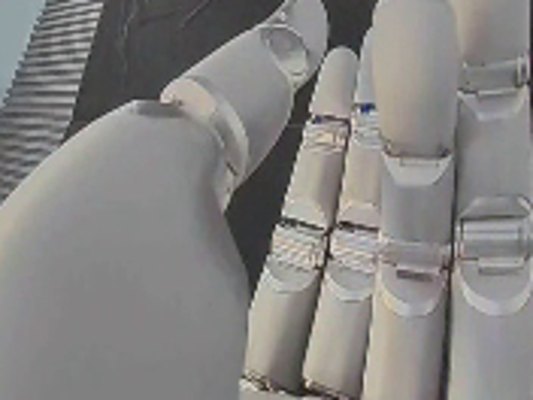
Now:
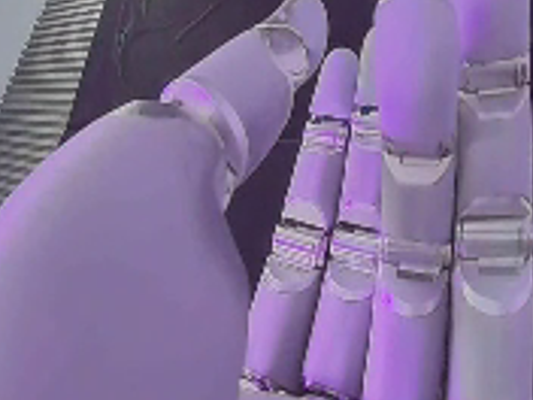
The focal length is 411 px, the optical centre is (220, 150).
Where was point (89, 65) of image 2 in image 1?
[92, 56]
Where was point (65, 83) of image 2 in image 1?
[69, 74]
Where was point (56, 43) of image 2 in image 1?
[60, 35]
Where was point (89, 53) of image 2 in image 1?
[92, 43]
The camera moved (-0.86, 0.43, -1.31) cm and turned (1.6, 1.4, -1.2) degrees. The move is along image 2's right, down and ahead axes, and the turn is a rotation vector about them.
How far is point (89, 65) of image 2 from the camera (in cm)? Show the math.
Same point in image 1: (92, 56)
Lens distortion: too large to triangulate
Depth by eye ≈ 120.4 cm
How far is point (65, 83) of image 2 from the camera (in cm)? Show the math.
Same point in image 1: (69, 74)
Lens distortion: too large to triangulate
Depth by eye ≈ 122.8 cm
